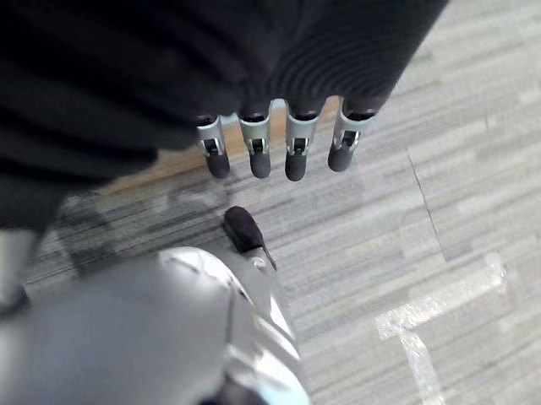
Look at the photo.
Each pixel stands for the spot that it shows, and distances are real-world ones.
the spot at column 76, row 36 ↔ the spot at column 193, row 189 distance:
52 cm
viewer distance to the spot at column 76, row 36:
8 cm
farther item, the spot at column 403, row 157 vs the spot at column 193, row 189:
the spot at column 403, row 157
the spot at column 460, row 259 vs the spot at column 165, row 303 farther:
the spot at column 460, row 259
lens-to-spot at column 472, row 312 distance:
69 cm
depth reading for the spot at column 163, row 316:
16 cm
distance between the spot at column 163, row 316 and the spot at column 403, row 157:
72 cm
